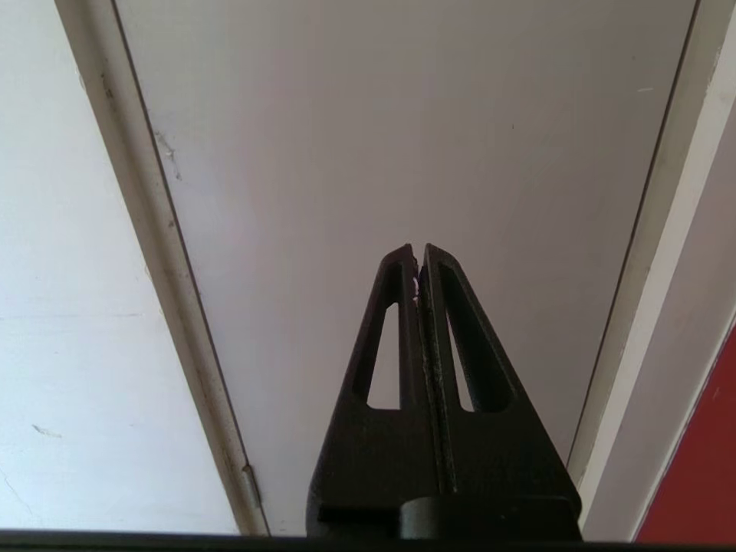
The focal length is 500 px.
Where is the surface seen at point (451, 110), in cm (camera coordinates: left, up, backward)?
(-8.3, 16.4, -49.5)

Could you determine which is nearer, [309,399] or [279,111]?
[279,111]

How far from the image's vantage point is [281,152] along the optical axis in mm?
521

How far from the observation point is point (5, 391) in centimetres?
69.0

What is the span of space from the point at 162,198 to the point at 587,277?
0.502 m

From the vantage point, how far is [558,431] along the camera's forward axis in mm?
762

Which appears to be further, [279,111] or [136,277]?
[136,277]

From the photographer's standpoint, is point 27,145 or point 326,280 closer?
point 27,145

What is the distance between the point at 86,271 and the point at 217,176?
7.66 inches

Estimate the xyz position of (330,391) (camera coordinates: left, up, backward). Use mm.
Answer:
(53, -165, -714)

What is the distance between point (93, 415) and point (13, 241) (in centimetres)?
28.7

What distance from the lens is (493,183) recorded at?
1.763ft

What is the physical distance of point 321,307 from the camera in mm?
632

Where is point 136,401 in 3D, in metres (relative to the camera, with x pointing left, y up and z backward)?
(0.321, -0.175, -0.692)

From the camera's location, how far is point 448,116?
499 millimetres

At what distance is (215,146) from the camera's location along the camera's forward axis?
1.705 feet

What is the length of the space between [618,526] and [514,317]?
0.466 metres

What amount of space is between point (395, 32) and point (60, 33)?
0.294m

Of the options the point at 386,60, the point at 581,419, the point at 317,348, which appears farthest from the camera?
the point at 581,419

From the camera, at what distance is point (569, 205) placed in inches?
21.62

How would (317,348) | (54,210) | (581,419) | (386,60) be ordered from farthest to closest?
(581,419)
(317,348)
(54,210)
(386,60)

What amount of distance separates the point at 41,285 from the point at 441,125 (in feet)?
1.615

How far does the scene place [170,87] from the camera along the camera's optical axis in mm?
488
